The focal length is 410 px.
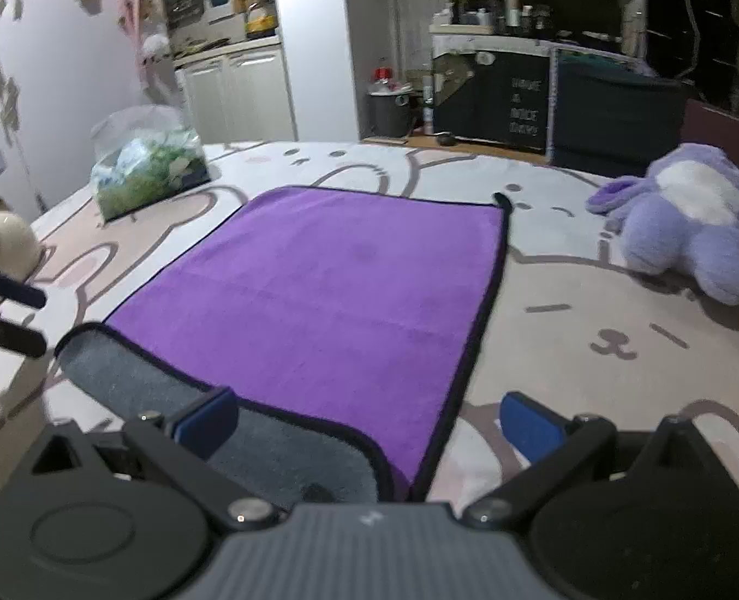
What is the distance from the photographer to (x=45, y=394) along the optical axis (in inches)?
9.83

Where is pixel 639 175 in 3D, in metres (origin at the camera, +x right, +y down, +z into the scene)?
(0.759, -0.350, 0.918)

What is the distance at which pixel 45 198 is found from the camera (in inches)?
31.67

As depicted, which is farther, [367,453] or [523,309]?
[523,309]

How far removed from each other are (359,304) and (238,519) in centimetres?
24.8

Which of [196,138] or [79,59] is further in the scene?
[79,59]

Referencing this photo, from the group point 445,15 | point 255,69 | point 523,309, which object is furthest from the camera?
point 255,69

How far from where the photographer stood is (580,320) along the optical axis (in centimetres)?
26.8

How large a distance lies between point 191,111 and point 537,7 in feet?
7.80

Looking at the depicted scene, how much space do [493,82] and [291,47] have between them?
1141mm

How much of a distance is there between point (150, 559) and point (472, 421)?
0.20 m

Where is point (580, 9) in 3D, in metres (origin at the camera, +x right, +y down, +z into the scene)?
(1.117, -1.537, 1.515)

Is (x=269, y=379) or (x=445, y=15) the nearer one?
(x=269, y=379)

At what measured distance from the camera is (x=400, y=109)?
2.06m

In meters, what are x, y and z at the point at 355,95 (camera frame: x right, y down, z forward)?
(-0.077, -1.121, 2.026)

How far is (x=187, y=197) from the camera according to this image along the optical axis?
1.683 feet

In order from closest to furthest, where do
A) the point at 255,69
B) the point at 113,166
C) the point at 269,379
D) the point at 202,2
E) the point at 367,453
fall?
the point at 367,453
the point at 269,379
the point at 113,166
the point at 255,69
the point at 202,2

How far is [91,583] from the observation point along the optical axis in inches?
1.31

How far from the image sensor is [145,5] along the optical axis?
84.0 centimetres

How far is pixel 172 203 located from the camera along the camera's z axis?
1.659 ft

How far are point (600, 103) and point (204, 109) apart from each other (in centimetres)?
257.2

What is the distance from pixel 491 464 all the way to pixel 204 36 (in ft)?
11.67

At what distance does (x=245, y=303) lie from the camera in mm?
311
